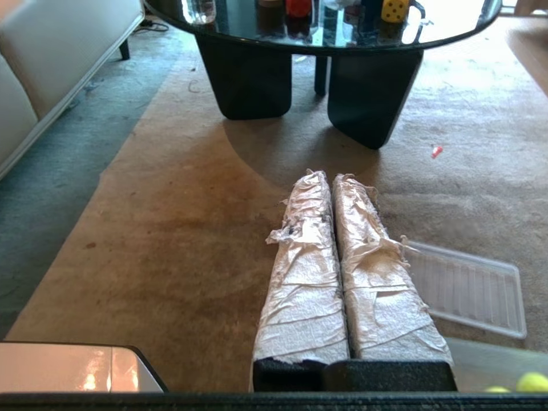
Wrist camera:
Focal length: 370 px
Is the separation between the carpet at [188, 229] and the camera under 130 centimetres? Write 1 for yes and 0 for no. 1
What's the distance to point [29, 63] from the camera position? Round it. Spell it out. Ninety-five centimetres
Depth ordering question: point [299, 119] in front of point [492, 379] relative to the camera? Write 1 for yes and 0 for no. 0
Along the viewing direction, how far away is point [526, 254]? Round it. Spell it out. Eighty-six centimetres
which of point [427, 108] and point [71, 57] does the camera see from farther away Point [427, 108]
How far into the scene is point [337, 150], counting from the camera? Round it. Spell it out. One hundred sixteen centimetres
